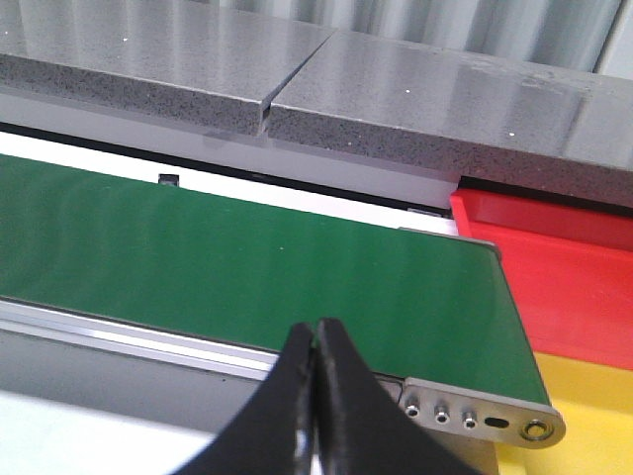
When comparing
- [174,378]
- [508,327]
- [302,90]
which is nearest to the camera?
[174,378]

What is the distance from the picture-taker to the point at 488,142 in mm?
497

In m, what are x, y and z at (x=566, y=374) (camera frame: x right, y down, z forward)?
(0.170, 0.100, 0.331)

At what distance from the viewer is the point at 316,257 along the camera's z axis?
0.32 meters

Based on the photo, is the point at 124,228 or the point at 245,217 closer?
the point at 124,228

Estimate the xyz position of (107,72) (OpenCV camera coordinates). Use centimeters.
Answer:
(-21.9, -16.3, 52.2)

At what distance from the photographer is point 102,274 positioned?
27.9cm

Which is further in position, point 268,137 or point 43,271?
point 268,137

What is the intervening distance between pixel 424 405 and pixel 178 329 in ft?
0.43

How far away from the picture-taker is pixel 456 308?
0.30 metres

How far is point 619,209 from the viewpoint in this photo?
0.52m

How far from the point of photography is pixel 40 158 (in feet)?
1.78

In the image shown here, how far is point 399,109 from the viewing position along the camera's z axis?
557 millimetres

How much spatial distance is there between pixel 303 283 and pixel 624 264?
394 mm

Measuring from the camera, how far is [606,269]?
0.50 metres

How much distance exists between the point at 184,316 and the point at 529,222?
0.41 m

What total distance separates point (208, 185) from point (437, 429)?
372 millimetres

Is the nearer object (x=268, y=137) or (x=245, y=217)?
(x=245, y=217)

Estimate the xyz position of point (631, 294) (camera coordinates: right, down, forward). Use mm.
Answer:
(301, 65, 465)

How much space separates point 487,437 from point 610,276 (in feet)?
1.06

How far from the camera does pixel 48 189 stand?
34.9 centimetres

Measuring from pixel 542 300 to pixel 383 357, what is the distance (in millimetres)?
249

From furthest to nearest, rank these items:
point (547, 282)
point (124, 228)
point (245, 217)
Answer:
point (547, 282) > point (245, 217) > point (124, 228)
